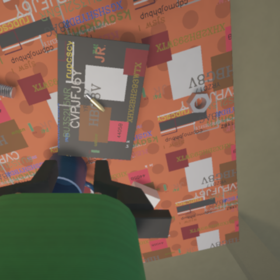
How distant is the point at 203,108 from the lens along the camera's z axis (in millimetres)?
360

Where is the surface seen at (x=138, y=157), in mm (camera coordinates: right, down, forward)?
(-7, 36, 396)

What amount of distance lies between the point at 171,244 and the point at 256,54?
1012 mm

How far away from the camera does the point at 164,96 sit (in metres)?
0.355

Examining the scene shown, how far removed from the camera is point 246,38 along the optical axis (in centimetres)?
102.7

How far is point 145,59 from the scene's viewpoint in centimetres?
29.4

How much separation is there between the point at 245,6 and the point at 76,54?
101.5cm

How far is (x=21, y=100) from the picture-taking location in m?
0.308

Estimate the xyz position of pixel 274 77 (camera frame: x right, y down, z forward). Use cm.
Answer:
(68.2, -32.7, 113.7)

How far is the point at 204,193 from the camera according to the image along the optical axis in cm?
46.3

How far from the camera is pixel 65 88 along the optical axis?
0.287 meters

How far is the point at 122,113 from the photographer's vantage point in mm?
321

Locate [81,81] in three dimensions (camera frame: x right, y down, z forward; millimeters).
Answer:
(-93, -91, 288)

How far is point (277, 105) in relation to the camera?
47.65 inches
